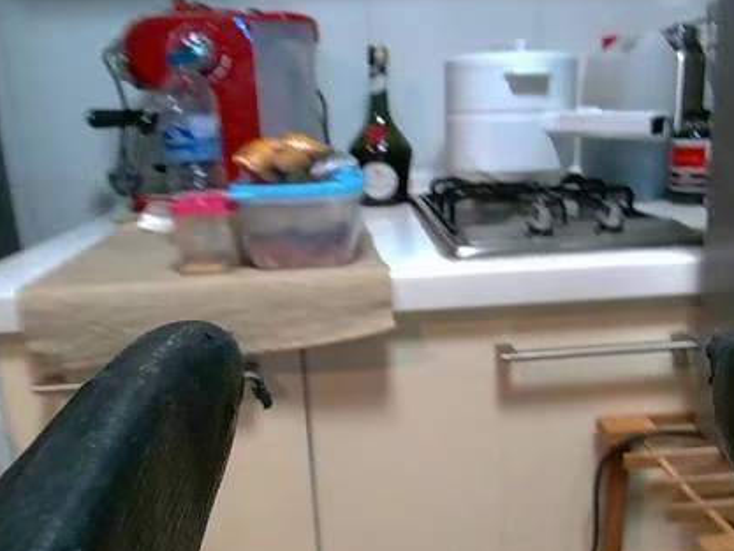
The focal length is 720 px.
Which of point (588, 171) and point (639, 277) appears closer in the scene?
point (639, 277)

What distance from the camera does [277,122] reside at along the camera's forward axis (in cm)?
92.9

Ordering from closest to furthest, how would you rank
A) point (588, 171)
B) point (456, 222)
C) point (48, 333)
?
point (48, 333) < point (456, 222) < point (588, 171)

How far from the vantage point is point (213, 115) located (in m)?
0.778

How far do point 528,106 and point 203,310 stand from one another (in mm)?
502

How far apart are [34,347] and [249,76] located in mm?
436

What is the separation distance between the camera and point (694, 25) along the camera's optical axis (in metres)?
1.056

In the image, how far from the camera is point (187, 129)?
754 mm

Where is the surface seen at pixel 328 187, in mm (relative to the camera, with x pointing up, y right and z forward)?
(79, -34, 642)

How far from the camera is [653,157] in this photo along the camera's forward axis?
968 millimetres

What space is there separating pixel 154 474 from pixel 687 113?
3.539 ft

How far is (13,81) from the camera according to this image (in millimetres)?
1105

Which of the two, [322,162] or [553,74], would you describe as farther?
[553,74]

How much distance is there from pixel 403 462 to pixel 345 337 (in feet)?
0.494

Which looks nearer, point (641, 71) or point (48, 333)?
point (48, 333)

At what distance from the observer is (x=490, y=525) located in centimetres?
71.1

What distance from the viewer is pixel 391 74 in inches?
43.71

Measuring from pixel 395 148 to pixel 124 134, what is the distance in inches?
14.83

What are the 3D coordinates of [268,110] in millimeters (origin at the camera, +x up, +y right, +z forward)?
(211, -125, 921)

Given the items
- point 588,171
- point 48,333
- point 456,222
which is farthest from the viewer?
point 588,171

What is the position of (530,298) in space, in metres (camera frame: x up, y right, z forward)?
(-0.021, 0.150, 0.645)

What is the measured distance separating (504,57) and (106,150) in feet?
2.063

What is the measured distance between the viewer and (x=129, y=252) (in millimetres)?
759
